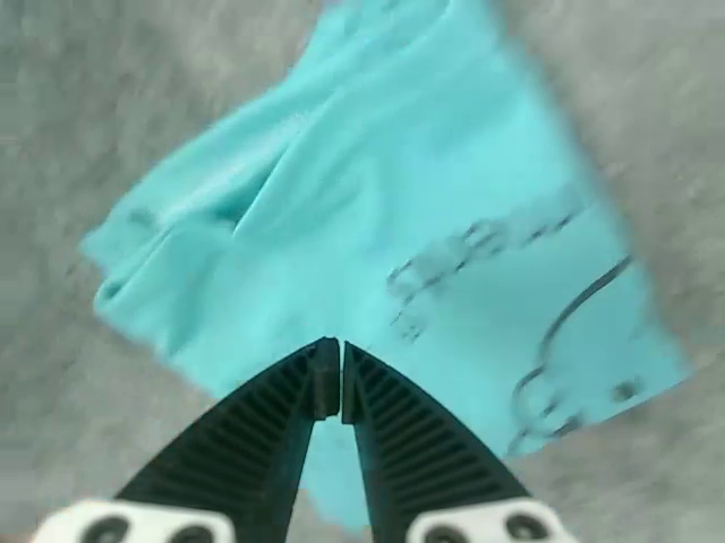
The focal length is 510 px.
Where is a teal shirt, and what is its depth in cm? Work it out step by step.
Position in the image: (374, 204)
Edge pixels: (186, 376), (581, 151)
Apparent size = sqrt((581 - 186)^2 + (376 - 151)^2) = 455 px
True size: about 16.6 cm
Depth = focal length * true size / apparent size = 510 * 16.6 / 455 = 18.6 cm
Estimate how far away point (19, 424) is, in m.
0.212
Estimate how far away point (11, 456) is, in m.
0.218
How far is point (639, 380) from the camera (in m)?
0.203
